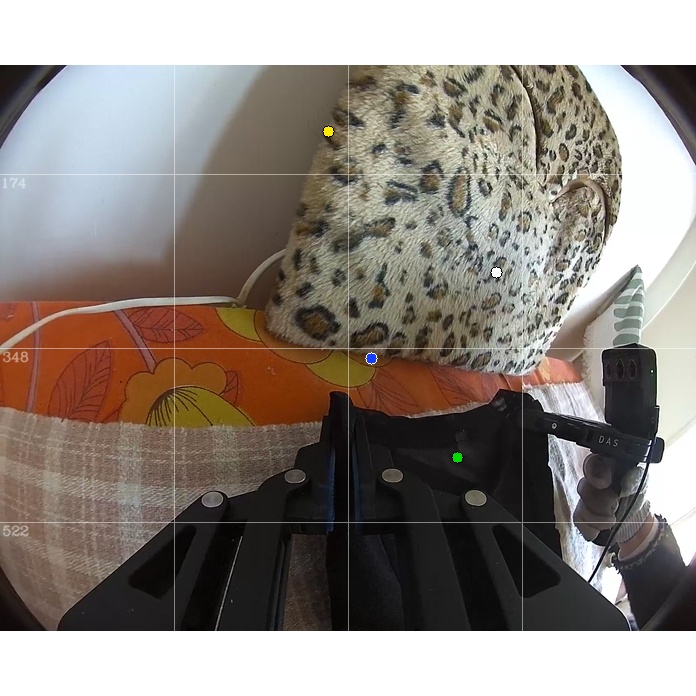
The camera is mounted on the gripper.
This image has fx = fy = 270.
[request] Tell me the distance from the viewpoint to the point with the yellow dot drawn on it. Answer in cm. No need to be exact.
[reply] 10
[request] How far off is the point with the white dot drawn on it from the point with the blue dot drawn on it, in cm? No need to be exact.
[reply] 13
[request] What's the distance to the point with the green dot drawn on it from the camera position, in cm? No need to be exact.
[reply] 16
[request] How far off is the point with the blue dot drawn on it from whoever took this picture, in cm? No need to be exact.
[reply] 19
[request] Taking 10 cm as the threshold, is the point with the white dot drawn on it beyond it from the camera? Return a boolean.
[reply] true
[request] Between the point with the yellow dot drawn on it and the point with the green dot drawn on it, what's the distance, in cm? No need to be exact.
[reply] 21
